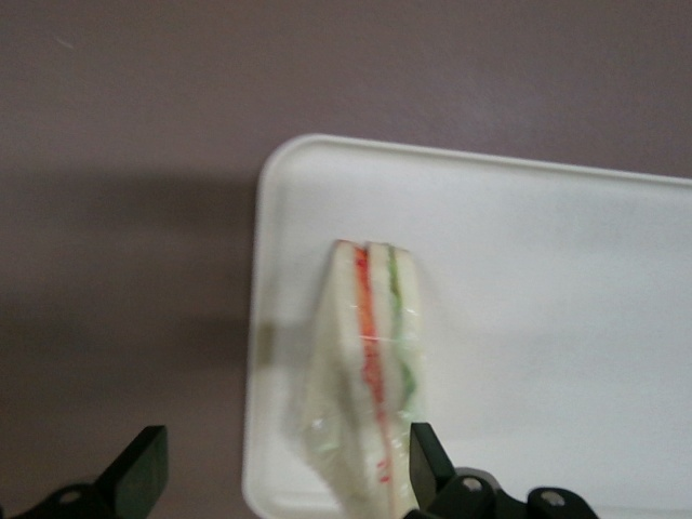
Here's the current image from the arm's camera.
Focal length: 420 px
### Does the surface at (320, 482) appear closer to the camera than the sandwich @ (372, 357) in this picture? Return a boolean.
False

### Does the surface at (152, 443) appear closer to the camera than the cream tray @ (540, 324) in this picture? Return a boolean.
True

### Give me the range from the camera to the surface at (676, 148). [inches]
10.5 inches.

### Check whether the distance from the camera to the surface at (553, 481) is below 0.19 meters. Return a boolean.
False

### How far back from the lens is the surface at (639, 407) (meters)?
0.303 meters.

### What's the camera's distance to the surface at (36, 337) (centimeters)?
26.5 centimeters.

